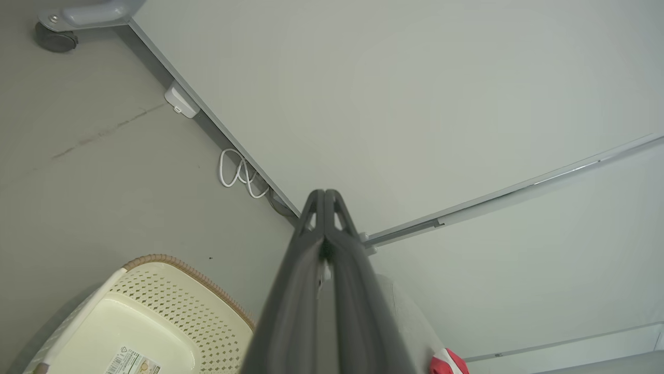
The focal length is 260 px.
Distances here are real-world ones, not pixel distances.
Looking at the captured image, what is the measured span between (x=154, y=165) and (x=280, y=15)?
454 millimetres

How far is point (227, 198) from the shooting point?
2.443ft

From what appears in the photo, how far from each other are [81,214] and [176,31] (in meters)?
0.463

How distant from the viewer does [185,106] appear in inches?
28.02

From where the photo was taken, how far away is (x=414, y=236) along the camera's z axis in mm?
931

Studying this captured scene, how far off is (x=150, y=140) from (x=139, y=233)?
23.2 centimetres

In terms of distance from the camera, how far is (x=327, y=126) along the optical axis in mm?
714

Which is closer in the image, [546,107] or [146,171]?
[146,171]

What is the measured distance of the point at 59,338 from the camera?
23.7 centimetres

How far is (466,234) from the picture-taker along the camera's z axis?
2.946 ft

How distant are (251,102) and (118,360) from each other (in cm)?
60.0

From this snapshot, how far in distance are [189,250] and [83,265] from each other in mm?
196

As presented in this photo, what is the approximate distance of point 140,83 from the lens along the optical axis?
2.080ft

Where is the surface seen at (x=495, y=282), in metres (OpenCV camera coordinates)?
(0.674, 0.428, 1.027)

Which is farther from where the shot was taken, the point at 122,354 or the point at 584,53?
the point at 584,53

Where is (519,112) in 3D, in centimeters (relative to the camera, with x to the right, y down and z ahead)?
(48.9, -17.4, 65.0)

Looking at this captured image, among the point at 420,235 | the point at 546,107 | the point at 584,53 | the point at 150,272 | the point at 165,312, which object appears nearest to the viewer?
the point at 150,272

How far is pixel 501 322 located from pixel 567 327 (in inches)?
13.00

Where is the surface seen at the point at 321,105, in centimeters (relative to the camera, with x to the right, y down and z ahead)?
(-2.7, -19.7, 68.2)

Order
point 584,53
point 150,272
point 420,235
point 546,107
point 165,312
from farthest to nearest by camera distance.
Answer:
point 420,235 → point 546,107 → point 584,53 → point 165,312 → point 150,272

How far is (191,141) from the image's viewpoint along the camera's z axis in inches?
27.93

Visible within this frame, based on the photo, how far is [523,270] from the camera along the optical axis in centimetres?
97.4

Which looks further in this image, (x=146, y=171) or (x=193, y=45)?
(x=193, y=45)
